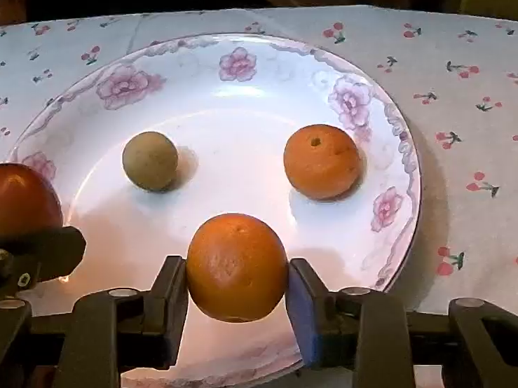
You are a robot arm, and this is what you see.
which direction does the small tan round fruit at pixel (148,160) have to move sideways to be centered in the pic? -> right
Is the small tan round fruit at pixel (148,160) too wide to fit in a gripper that opens to 1.4 cm? (Y/N) -> Y
